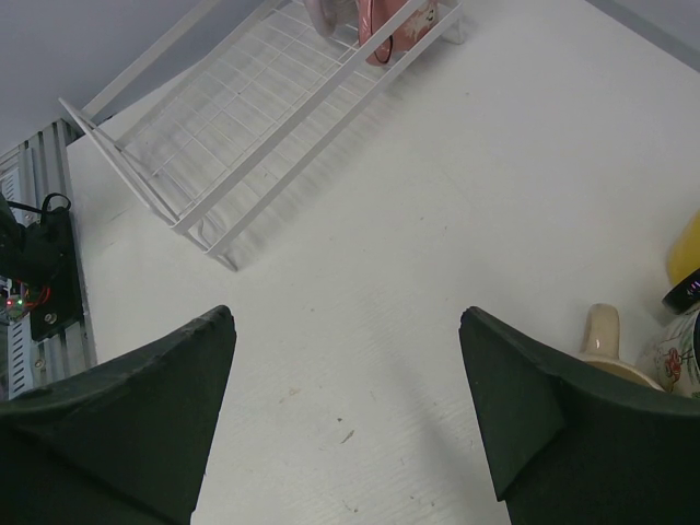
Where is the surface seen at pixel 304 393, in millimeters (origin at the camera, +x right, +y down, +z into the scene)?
(-44, 119, 396)

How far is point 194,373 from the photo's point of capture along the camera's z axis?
0.365 feet

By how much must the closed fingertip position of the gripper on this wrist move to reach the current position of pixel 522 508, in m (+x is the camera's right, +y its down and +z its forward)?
(0.041, 0.039, -0.051)

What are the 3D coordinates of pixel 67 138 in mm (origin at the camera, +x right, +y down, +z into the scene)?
(-470, -210, 695)

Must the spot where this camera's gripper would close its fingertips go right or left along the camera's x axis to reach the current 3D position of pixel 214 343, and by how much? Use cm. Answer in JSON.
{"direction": "left", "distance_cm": 4.0}

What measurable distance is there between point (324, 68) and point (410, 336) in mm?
392

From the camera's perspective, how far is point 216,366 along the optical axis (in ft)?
0.422

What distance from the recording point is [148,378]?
0.087 meters

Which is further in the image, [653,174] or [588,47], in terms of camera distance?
[588,47]

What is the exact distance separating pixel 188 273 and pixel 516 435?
1.507ft

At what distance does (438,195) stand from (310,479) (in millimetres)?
297

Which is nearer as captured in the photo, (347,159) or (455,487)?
(455,487)

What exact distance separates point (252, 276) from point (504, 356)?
15.39 inches

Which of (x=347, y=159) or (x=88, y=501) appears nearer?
(x=88, y=501)

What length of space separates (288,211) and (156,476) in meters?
0.417

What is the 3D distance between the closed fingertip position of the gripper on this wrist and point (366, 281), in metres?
0.277

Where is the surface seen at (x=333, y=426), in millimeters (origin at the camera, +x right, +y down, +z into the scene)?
(-17, 142, 376)

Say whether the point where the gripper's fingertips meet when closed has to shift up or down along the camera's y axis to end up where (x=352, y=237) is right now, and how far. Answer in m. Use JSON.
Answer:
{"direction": "up", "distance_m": 0.047}

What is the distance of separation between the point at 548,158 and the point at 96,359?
0.538 meters

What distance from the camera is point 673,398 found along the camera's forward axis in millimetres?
73

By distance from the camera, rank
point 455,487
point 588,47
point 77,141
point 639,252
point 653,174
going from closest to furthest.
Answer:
point 455,487
point 639,252
point 653,174
point 588,47
point 77,141

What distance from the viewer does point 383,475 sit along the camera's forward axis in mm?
347

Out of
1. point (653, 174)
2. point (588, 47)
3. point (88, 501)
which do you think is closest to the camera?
point (88, 501)

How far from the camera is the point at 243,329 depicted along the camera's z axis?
1.456ft

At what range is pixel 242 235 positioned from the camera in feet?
1.629

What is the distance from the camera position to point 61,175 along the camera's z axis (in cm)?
65.3

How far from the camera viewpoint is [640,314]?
0.341 metres
